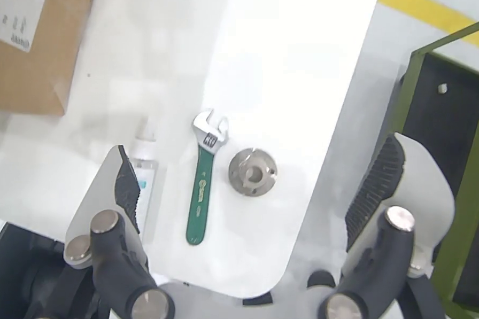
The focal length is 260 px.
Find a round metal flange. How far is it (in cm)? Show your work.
Position in the image: (253, 171)
Edges: (229, 172), (277, 172)
Size in pixels = 277 - 229 = 48 px
Real size: about 5.5 cm
Depth = focal length * real size / size in pixels = 260 * 5.5 / 48 = 29.8 cm
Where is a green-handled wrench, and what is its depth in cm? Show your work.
Position in the image: (210, 138)
Edges: (203, 238), (211, 110)
Size in pixels = sqrt((211 - 203)^2 + (238 - 110)^2) = 128 px
Real size: about 14.8 cm
Depth = focal length * real size / size in pixels = 260 * 14.8 / 128 = 30.1 cm
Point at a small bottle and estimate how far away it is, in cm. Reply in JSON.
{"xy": [144, 149], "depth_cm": 26.7}
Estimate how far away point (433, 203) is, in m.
0.08
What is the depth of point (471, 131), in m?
0.82
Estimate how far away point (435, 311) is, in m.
0.07
